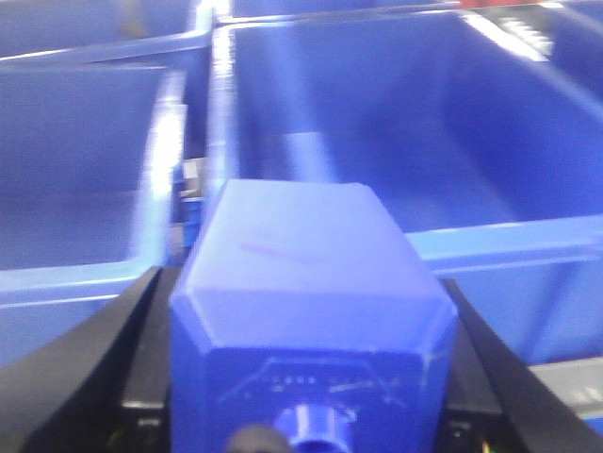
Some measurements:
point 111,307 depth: 9.1 centimetres
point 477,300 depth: 31.6 centimetres
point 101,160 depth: 58.1 centimetres
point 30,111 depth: 53.9 centimetres
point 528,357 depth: 37.1 centimetres
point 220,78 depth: 50.2 centimetres
